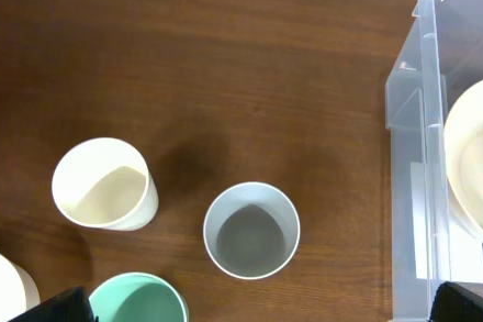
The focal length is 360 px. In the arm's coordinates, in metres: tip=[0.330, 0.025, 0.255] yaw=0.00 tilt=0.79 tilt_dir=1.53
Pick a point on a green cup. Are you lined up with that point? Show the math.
Green cup: pixel (139, 308)
Where the gripper would land if lowered vertically: (255, 301)
Error right in the picture ≈ -0.109 m
Error up in the picture ≈ -0.006 m
Picture right, in the arm's axes = (cos(yaw), sin(yaw)) = (cos(0.00), sin(0.00)) = (1.000, 0.000)
Picture up, in the arm's axes = (-sin(yaw), cos(yaw)) = (0.000, 1.000)
Move = error right × picture right + error up × picture up = -0.109 × (1.000, 0.000) + (-0.006) × (0.000, 1.000) = (-0.109, -0.006) m
Target = tip + move = (0.330, 0.025) + (-0.109, -0.006) = (0.221, 0.019) m
Distance to move = √((-0.109)² + (-0.006)²) = 0.109 m
Lined up (within 0.02 m)? 0.109 ≥ 0.02, so no
